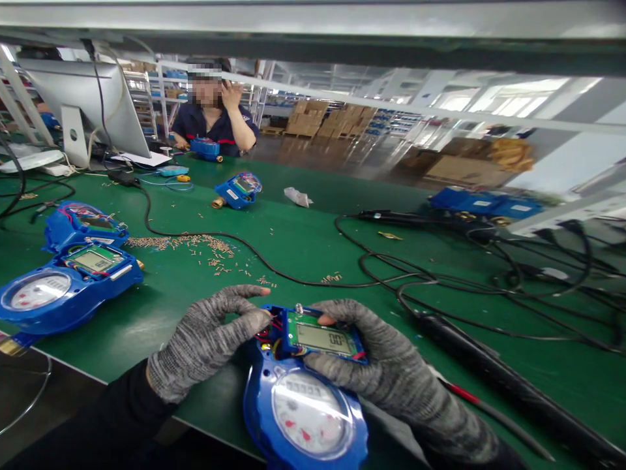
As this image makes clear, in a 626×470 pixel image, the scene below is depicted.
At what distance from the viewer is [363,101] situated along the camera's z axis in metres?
0.51

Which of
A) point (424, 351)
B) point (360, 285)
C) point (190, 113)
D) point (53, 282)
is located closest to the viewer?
point (53, 282)

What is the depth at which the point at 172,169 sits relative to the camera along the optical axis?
0.67 metres

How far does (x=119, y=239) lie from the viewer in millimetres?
273

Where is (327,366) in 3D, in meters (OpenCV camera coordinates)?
(0.009, 0.147, 0.191)

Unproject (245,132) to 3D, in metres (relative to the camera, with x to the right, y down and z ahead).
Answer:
(-0.316, -0.676, 0.956)

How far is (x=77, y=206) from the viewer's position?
24.7 cm

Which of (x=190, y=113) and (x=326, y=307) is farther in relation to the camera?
(x=190, y=113)

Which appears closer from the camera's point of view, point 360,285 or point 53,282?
point 53,282

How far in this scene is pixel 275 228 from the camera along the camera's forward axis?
1.817 ft

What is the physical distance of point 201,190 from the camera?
63.5cm

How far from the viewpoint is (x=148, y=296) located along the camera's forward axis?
0.27 metres

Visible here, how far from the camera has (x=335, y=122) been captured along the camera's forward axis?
28.850ft

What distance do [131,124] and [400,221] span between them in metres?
0.96

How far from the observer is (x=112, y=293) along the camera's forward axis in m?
0.19

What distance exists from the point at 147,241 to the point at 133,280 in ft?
0.58

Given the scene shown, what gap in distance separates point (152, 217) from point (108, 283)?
328mm

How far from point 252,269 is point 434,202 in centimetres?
87.8

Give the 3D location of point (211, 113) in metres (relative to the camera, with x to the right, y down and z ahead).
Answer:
(-0.511, -0.864, 0.960)

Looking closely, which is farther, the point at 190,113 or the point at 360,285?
the point at 190,113

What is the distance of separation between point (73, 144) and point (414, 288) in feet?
3.85

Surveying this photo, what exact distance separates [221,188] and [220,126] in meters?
0.82

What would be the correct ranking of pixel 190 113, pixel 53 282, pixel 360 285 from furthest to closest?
pixel 190 113 → pixel 360 285 → pixel 53 282
